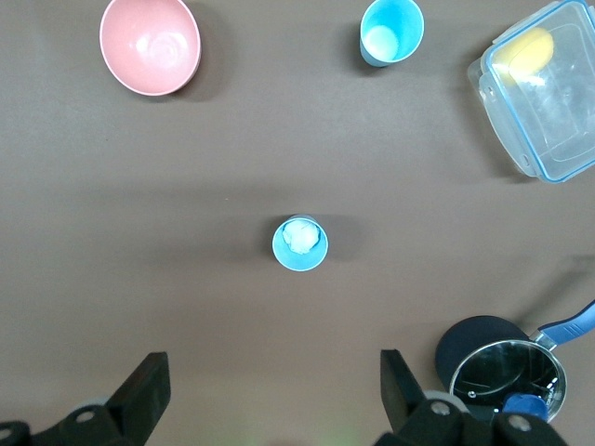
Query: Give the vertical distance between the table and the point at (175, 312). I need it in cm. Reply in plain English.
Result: Relative to the table, the height of the point at (175, 312) is 0 cm.
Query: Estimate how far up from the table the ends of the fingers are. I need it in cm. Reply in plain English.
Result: To bring its tips level with the table, the hand must descend 42 cm.
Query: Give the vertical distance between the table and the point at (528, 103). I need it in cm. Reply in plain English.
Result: The point at (528, 103) is 5 cm above the table.
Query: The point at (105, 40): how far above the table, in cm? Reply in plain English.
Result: Measured up from the table, the point at (105, 40) is at 5 cm.
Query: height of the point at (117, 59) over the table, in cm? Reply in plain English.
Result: Relative to the table, the height of the point at (117, 59) is 4 cm.
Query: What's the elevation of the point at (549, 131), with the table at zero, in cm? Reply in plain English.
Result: Measured up from the table, the point at (549, 131) is at 5 cm.
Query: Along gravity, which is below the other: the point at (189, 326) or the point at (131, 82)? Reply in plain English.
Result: Of the point at (189, 326) and the point at (131, 82), the point at (189, 326) is lower.
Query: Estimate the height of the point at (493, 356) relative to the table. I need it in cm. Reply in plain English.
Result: Relative to the table, the height of the point at (493, 356) is 5 cm.
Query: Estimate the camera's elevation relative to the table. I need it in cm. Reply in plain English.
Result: The lens's height over the table is 56 cm.
